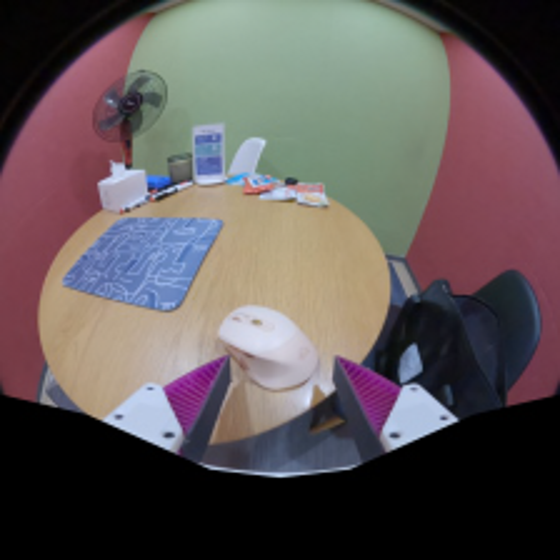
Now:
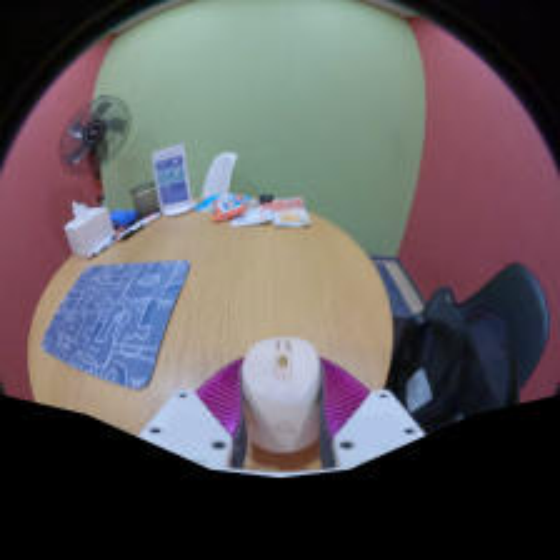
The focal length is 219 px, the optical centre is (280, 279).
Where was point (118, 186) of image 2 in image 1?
[146, 157]
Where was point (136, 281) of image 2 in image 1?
[172, 231]
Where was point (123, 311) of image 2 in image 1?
[159, 252]
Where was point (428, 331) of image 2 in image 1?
[423, 312]
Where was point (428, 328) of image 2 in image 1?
[423, 309]
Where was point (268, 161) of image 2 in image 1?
[294, 150]
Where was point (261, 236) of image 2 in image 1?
[285, 209]
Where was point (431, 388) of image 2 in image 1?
[421, 362]
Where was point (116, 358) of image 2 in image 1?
[148, 286]
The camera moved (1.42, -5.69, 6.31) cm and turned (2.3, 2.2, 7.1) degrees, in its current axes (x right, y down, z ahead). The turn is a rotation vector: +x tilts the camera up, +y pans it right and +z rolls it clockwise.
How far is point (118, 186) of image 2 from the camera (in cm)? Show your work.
Match in image 1: (146, 157)
Lens distortion: too large to triangulate
Estimated depth ≈ 113.2 cm
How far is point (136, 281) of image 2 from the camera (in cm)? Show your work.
Match in image 1: (172, 231)
Lens distortion: too large to triangulate
Estimated depth ≈ 32.8 cm
